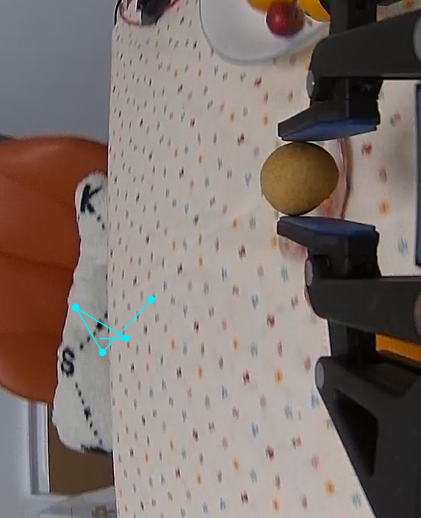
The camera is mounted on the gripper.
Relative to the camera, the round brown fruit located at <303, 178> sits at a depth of 149 millimetres.
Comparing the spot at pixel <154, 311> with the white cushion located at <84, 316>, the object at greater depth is the white cushion located at <84, 316>.
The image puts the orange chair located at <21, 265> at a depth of 826 millimetres.
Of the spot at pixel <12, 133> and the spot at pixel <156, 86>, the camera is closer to the spot at pixel <156, 86>.
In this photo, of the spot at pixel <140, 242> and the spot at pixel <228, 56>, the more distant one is the spot at pixel <140, 242>.
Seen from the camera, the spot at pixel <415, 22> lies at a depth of 60 millimetres.
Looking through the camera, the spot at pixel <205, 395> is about 360 millimetres away.
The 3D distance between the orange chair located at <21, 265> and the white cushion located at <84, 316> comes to 177 millimetres.
